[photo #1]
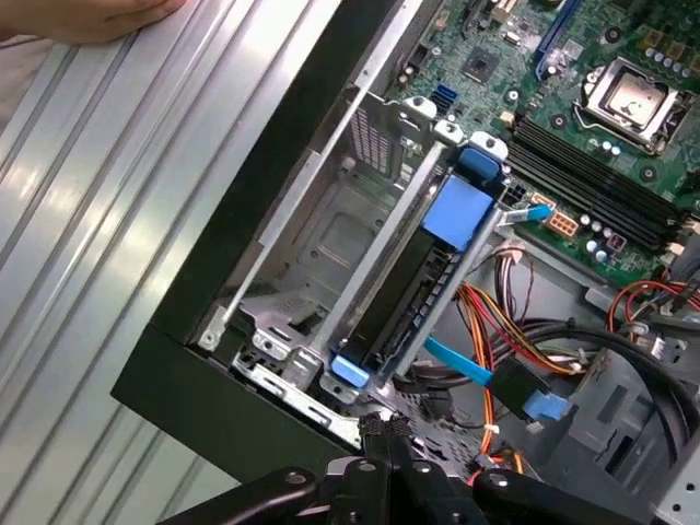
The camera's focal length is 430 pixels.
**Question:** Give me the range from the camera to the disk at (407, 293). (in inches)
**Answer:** Approximately 7.5in.

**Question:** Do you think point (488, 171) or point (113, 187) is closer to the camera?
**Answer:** Pretty sure it's point (488, 171).

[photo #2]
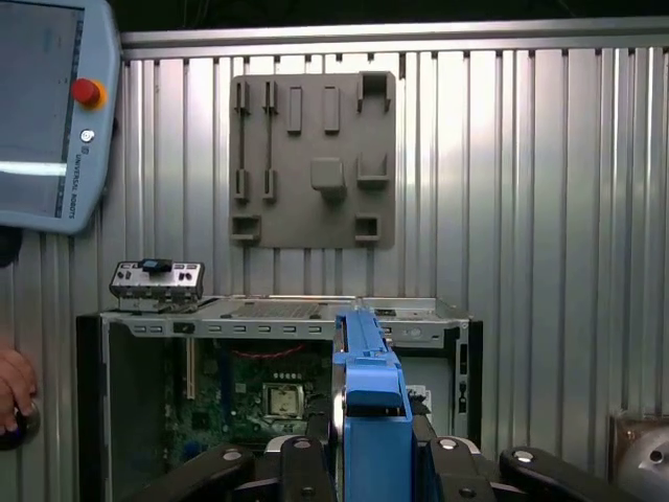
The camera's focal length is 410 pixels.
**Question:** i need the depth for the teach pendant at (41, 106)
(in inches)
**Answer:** Maybe 20.1in.

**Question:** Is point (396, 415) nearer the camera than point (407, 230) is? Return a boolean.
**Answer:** true

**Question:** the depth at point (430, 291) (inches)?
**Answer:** That's 20.5in.

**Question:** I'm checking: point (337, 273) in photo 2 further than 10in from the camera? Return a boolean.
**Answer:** true

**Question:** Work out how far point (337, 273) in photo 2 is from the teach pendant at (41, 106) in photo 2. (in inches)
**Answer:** About 16.7in, straight-line.

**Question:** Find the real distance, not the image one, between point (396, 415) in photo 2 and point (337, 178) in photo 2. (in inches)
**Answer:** It's about 10.9in.

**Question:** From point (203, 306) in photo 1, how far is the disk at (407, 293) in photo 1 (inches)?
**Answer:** 3.4in

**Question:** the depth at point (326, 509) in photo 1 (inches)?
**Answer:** That's 4.1in.

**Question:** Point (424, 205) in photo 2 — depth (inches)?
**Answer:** 20.4in.

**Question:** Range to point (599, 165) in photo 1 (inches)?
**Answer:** 12.3in, roughly.

